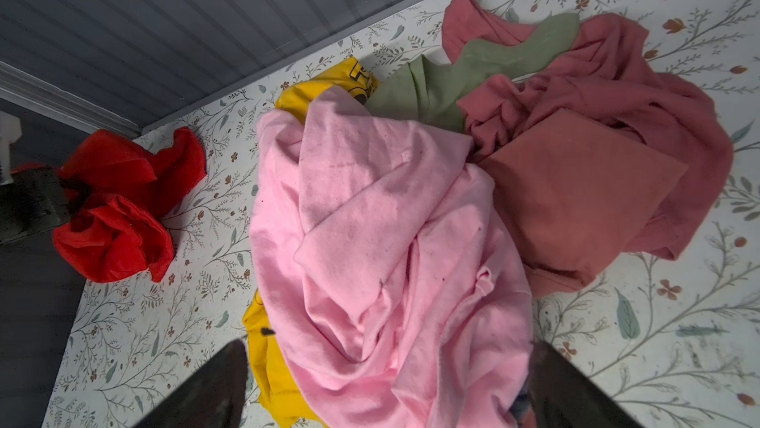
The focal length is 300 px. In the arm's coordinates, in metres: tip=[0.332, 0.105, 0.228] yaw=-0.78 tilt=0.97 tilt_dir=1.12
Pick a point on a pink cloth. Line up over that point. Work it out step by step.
Pink cloth: pixel (393, 287)
Going straight down, the gripper lands at: (456, 344)
Gap right in the image ~ -0.044 m
Gap up in the image ~ 0.033 m
Image right, in the arm's axes = (cos(yaw), sin(yaw)) = (cos(-0.78), sin(-0.78)) = (0.711, -0.703)
Image up, in the arm's axes = (-sin(yaw), cos(yaw)) = (0.703, 0.711)
Move = gap right * image right + gap up * image up = -0.044 * (0.711, -0.703) + 0.033 * (0.703, 0.711) = (-0.008, 0.054) m
New position = tip + move = (0.332, 0.105) + (-0.008, 0.054) = (0.324, 0.159) m
Length of the move = sqrt((-0.008)**2 + 0.054**2) = 0.055 m
Lined up to begin with (within 0.02 m)? 0.055 >= 0.02, so no
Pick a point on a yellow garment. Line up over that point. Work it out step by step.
Yellow garment: pixel (280, 398)
Going straight down, the gripper lands at: (456, 344)
Gap right in the image ~ -0.195 m
Gap up in the image ~ -0.048 m
Image right, in the arm's axes = (cos(yaw), sin(yaw)) = (cos(-0.78), sin(-0.78)) = (0.711, -0.703)
Image up, in the arm's axes = (-sin(yaw), cos(yaw)) = (0.703, 0.711)
Move = gap right * image right + gap up * image up = -0.195 * (0.711, -0.703) + (-0.048) * (0.703, 0.711) = (-0.172, 0.103) m
New position = tip + move = (0.332, 0.105) + (-0.172, 0.103) = (0.160, 0.208) m
Length of the move = sqrt((-0.172)**2 + 0.103**2) = 0.200 m
Lined up to begin with (within 0.02 m)? 0.200 >= 0.02, so no
